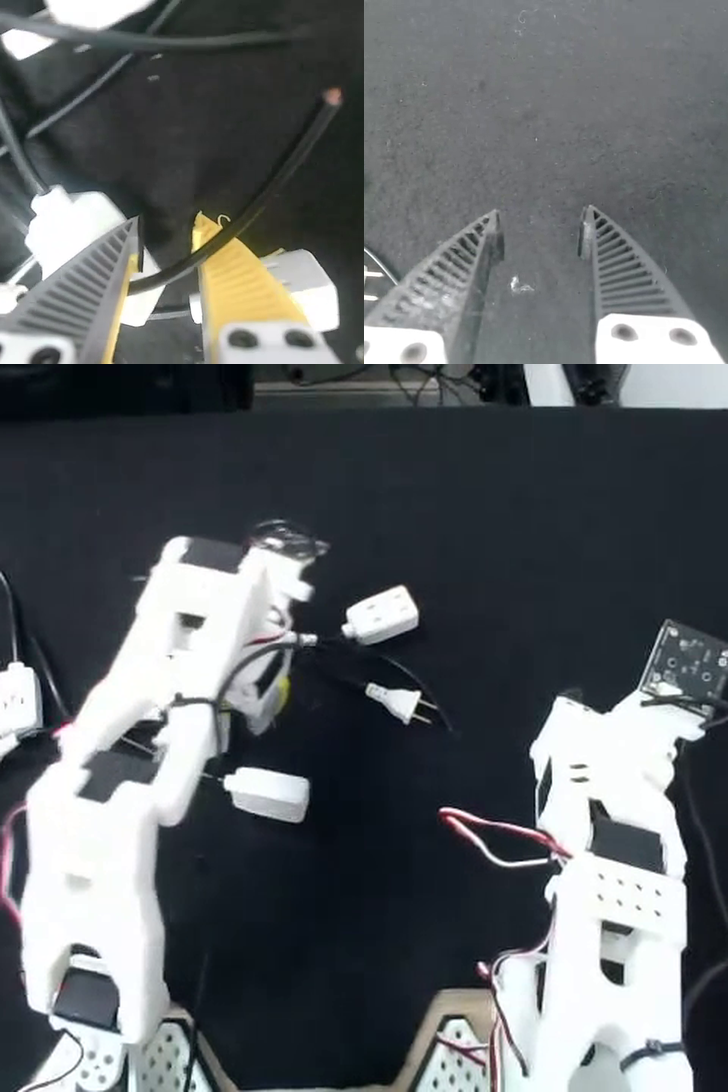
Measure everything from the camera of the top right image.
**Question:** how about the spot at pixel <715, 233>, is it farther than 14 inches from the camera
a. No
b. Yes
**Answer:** a

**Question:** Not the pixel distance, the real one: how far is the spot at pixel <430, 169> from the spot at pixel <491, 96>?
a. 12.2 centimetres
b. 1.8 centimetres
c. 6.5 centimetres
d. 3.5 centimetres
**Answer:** c

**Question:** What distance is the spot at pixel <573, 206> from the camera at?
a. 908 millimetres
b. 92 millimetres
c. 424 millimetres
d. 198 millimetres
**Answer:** d

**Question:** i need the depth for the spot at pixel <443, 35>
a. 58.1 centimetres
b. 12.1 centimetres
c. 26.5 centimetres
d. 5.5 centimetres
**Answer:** c

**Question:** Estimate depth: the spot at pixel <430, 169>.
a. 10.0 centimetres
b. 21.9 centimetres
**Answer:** b

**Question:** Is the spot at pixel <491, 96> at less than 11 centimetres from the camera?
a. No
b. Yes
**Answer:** a

